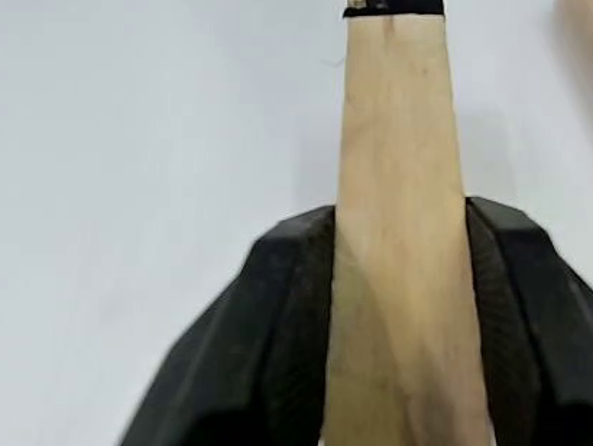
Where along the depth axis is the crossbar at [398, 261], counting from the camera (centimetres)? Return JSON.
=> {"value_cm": 8}
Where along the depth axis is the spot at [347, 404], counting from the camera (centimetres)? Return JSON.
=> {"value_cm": 8}
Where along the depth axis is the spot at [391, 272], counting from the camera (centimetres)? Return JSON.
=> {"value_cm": 8}
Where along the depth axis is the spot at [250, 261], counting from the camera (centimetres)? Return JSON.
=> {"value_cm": 7}
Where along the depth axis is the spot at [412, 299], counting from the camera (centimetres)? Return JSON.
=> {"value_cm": 8}
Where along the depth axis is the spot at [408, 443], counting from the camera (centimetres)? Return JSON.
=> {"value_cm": 7}
